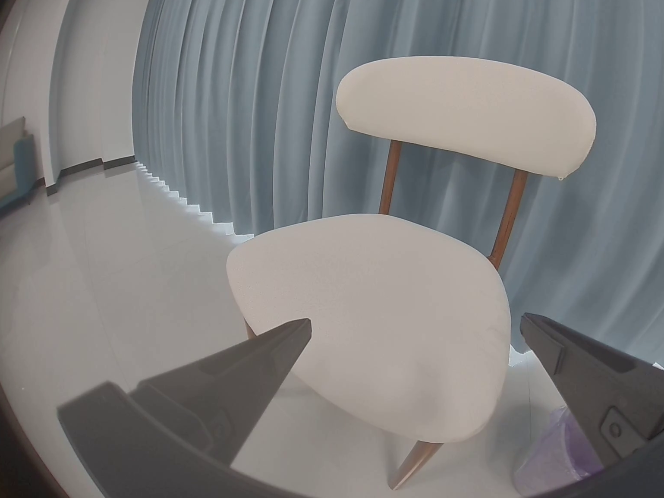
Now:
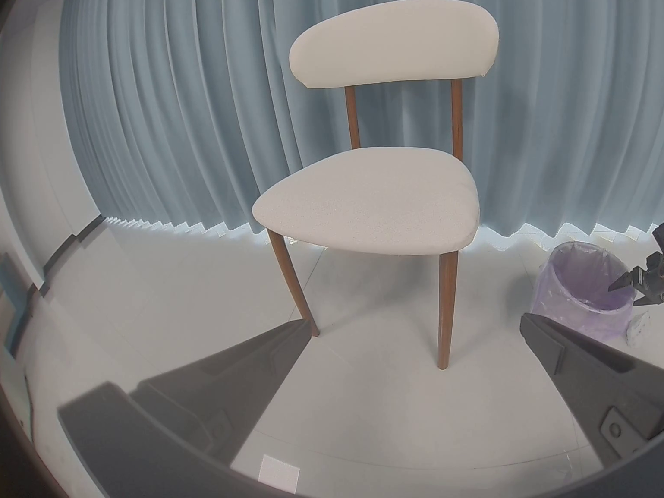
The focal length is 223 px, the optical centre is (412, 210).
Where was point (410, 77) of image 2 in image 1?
[470, 154]
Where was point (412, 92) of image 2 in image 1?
[465, 167]
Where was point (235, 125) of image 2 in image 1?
[272, 137]
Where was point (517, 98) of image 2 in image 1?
[581, 206]
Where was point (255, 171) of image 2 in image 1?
[275, 192]
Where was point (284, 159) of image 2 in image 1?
[306, 193]
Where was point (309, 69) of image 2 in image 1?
[357, 108]
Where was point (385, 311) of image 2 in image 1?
hidden
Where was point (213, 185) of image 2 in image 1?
[234, 185]
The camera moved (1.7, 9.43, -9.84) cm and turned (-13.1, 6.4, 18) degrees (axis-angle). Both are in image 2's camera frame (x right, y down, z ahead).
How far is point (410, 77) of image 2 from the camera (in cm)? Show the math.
In image 1: (470, 154)
Lens distortion: too large to triangulate
Depth by eye ≈ 46.3 cm
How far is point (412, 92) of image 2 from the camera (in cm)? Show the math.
In image 1: (465, 167)
Lens distortion: too large to triangulate
Depth by eye ≈ 64.0 cm
